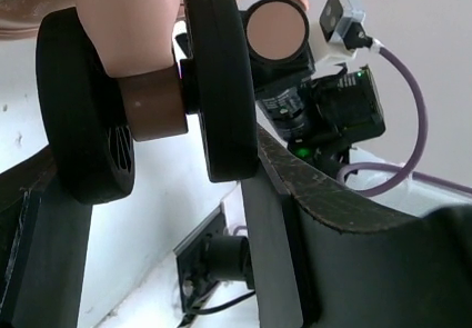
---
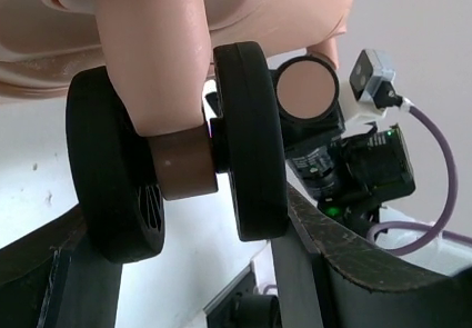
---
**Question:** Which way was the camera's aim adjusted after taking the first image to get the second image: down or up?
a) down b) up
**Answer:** b)

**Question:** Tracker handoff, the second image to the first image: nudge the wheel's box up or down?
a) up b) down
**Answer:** a)

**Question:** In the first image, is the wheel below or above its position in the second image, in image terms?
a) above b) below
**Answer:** a)

